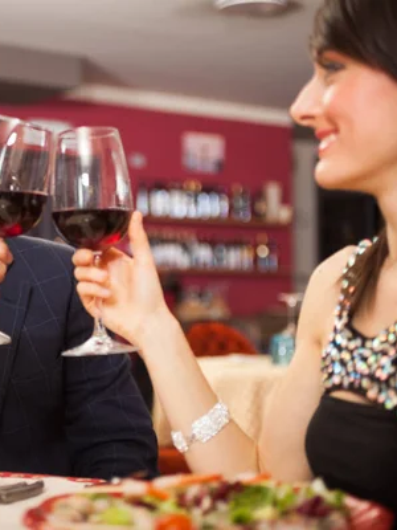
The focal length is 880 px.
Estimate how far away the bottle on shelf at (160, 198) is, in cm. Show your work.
Edges: (158, 184), (160, 216)
True span ≈ 34.2 cm
Apparent span = √((160 − 158)² + (216 − 184)²) = 32 px
Depth = focal length × true span / apparent span = 880 × 34.2 / 32 = 940.5 cm
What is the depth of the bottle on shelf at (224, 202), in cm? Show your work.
Edges: (223, 190), (224, 218)
True span ≈ 31.5 cm
Apparent span = √((224 − 223)² + (218 − 190)²) = 28 px
Depth = focal length × true span / apparent span = 880 × 31.5 / 28 = 990.0 cm
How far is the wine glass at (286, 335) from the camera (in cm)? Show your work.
Edges: (290, 292), (279, 365)
True span ≈ 34.4 cm
Apparent span = √((290 − 279)² + (365 − 292)²) = 74 px
Depth = focal length × true span / apparent span = 880 × 34.4 / 74 = 409.1 cm
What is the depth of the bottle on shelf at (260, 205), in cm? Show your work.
Edges: (258, 190), (260, 220)
True span ≈ 34.0 cm
Apparent span = √((260 − 258)² + (220 − 190)²) = 30 px
Depth = focal length × true span / apparent span = 880 × 34.0 / 30 = 997.3 cm
